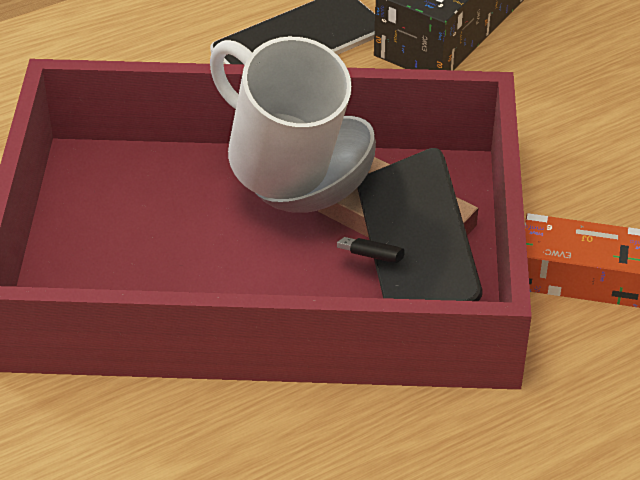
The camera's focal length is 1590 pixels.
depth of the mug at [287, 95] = 46.9 inches
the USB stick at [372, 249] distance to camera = 45.3 inches
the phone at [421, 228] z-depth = 45.8 inches
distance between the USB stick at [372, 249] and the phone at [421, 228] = 1.6 inches
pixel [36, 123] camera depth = 48.2 inches
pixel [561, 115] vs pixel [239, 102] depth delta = 7.5 inches
